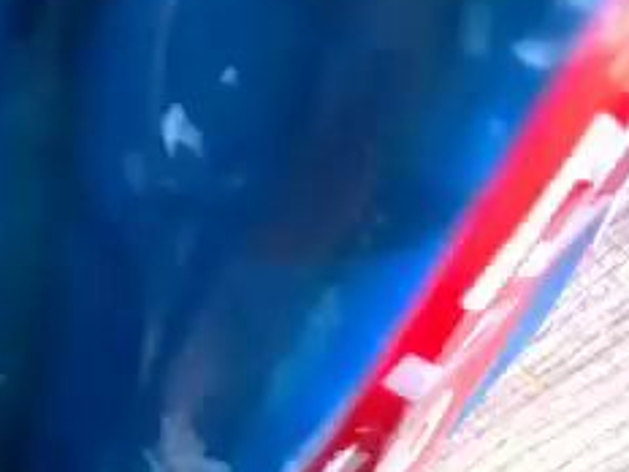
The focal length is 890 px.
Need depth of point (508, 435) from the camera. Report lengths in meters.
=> Depth: 0.195 m.
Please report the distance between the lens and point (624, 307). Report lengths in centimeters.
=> Depth: 17.8 cm.
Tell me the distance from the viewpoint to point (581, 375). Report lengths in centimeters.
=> Maybe 18.6 cm.
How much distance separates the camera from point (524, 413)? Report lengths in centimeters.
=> Maybe 19.2 cm.
